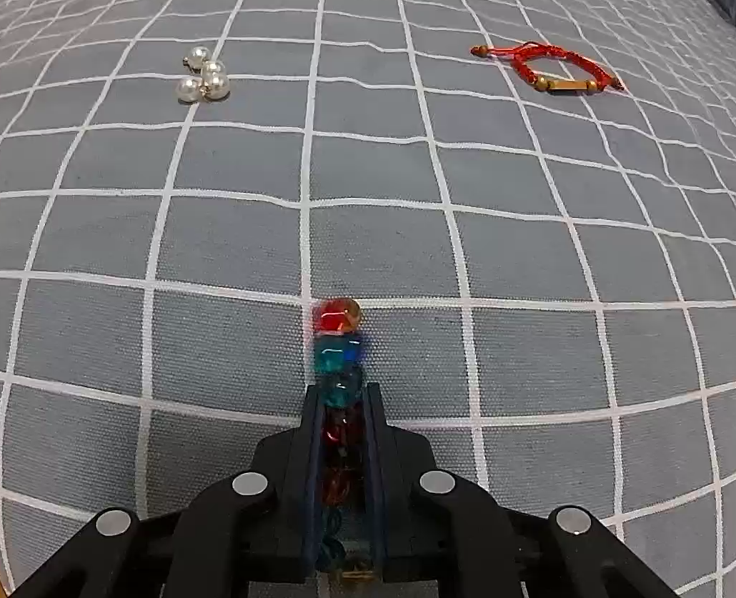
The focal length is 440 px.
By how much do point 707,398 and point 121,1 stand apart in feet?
1.291

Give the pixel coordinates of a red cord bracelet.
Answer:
[552, 68]

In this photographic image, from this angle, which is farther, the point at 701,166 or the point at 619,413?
the point at 701,166

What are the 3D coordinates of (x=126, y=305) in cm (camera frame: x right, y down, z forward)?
(-7.3, 0.2, 12.0)

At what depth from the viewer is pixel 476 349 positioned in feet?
0.427

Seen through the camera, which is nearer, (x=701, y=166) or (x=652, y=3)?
(x=701, y=166)

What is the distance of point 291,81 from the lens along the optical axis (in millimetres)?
177

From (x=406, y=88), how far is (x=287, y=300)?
11.9cm

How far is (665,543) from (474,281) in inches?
4.68

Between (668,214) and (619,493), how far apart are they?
134mm

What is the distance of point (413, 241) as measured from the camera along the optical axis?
0.472 ft

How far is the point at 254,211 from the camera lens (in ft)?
0.464

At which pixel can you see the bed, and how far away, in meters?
[559,329], 0.136 meters

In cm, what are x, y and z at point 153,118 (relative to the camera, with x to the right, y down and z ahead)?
(-8.8, -7.5, 15.6)

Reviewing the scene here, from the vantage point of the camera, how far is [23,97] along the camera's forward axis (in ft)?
0.513

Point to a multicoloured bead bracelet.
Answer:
(339,329)

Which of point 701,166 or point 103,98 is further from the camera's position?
point 701,166

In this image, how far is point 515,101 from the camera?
0.632 feet

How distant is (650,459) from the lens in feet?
0.399

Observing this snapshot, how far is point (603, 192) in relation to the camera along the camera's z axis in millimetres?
170
